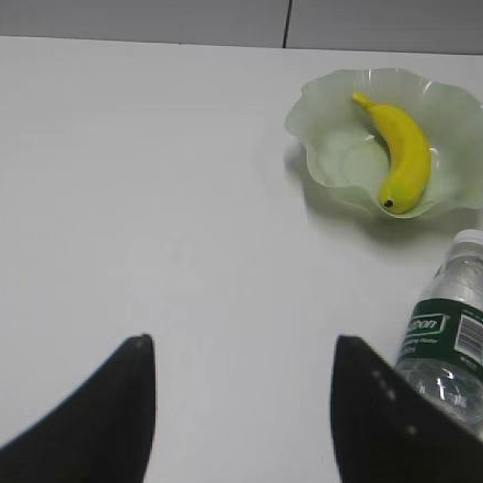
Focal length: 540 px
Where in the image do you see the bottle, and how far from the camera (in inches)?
(453, 337), 13.8 inches
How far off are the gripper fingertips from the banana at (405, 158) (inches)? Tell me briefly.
Measured from the fingertips, the banana at (405, 158) is 16.8 inches away.
